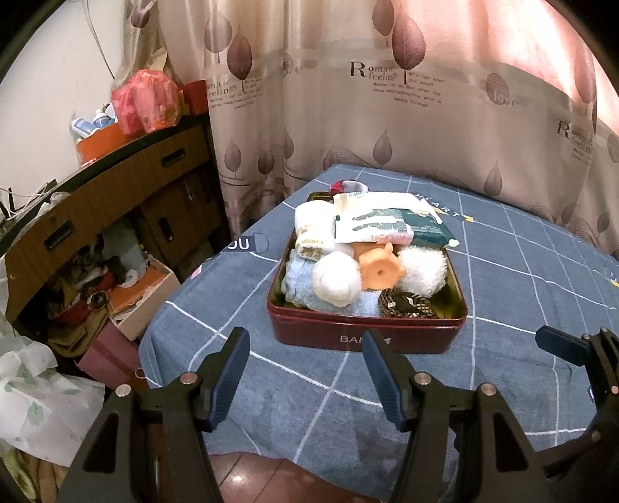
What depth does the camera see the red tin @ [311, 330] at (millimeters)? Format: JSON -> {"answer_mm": 192}
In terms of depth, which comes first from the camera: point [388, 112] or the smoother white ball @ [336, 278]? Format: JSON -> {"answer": "smoother white ball @ [336, 278]"}
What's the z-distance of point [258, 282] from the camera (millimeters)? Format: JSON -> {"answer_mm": 280}
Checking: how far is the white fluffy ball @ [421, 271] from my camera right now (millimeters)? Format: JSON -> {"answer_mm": 222}
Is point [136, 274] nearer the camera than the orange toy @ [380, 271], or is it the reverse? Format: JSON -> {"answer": "orange toy @ [380, 271]"}
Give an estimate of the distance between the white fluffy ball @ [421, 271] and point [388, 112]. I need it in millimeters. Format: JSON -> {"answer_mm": 429}
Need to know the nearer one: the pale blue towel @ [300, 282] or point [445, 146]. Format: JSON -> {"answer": "pale blue towel @ [300, 282]"}
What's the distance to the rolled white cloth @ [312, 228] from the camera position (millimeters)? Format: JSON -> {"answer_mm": 239}
